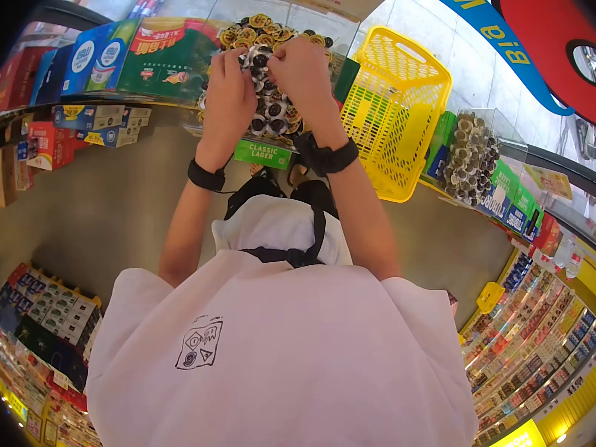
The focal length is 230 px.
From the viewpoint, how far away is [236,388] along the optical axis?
0.144 metres

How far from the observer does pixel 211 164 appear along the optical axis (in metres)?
0.305

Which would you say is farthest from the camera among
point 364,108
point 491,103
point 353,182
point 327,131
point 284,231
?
point 491,103

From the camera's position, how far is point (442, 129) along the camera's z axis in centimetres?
53.3

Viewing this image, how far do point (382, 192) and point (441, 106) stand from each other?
336 millimetres

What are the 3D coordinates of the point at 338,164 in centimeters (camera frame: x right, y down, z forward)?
(4.9, -7.3, 27.5)

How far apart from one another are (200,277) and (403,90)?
2.782ft

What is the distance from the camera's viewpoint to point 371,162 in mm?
803

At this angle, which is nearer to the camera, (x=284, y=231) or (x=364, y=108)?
(x=284, y=231)

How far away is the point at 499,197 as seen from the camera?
2.092 feet

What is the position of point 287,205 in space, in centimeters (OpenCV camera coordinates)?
(-2.1, -3.8, 47.9)

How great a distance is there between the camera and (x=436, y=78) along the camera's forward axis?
0.520 metres

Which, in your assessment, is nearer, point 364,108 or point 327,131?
point 327,131

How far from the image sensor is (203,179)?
0.319 m

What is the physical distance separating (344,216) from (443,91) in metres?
0.569

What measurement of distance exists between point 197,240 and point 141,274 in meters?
0.112

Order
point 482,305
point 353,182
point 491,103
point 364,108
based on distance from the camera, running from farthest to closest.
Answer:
point 482,305 > point 491,103 > point 364,108 > point 353,182

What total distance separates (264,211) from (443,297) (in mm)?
373

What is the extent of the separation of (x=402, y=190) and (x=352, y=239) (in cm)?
40.2

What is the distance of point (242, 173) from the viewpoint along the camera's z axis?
1.352m

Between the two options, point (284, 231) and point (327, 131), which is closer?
point (327, 131)

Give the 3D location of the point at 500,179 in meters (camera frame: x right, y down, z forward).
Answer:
(0.769, -0.181, 0.608)

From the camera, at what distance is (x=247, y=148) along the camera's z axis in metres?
1.096
